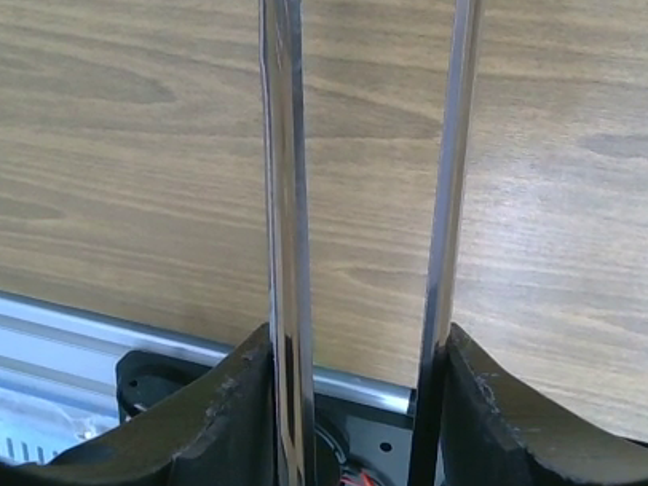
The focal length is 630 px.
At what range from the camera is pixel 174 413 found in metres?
0.093

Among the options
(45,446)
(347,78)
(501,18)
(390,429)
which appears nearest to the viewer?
(501,18)

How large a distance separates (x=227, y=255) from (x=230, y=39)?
0.099 meters

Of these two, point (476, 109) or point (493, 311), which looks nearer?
point (476, 109)

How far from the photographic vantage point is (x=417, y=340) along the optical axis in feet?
0.958

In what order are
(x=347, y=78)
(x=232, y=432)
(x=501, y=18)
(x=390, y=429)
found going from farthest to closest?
(x=390, y=429), (x=347, y=78), (x=501, y=18), (x=232, y=432)

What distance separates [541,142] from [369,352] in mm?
128

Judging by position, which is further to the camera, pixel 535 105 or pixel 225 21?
pixel 225 21

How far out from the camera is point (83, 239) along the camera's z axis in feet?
1.059

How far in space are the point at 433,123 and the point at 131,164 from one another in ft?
0.466

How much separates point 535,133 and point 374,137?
0.065 m

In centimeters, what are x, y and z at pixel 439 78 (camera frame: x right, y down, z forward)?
(4.6, -6.4, 24.4)

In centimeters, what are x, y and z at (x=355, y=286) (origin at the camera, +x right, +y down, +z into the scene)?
(1.5, 2.0, 29.0)

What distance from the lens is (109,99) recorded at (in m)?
0.288

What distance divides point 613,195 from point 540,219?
30mm

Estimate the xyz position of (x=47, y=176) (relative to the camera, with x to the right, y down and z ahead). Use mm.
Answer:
(-134, -32, 313)

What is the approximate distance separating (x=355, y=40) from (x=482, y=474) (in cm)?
19.5

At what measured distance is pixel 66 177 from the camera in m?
0.311

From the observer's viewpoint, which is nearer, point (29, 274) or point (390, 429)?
point (390, 429)

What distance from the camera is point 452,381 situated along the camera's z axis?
118 mm

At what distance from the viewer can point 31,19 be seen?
11.14 inches

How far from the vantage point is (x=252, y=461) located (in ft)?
0.354

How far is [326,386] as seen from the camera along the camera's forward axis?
31.5 centimetres
